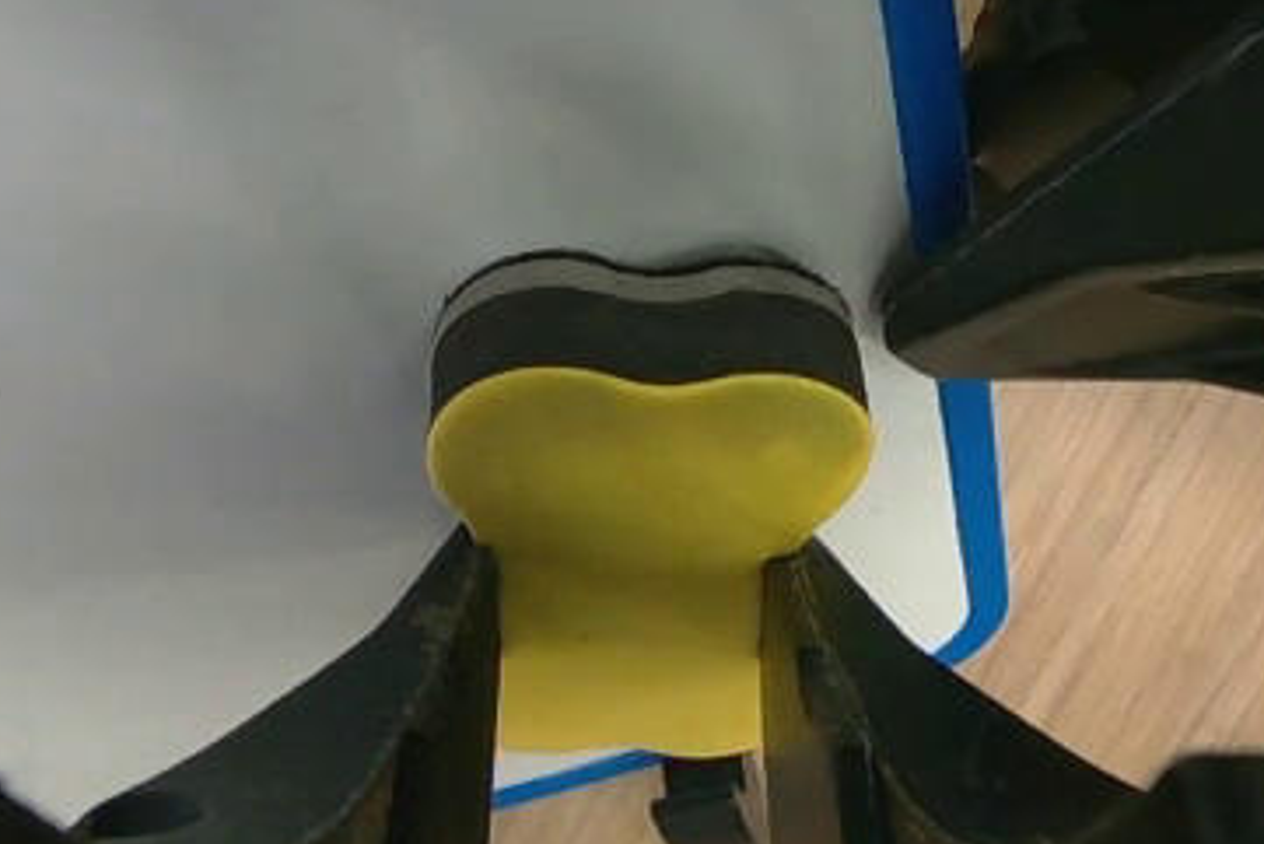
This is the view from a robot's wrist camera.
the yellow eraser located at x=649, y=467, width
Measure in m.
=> 0.035 m
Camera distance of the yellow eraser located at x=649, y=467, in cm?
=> 12.1 cm
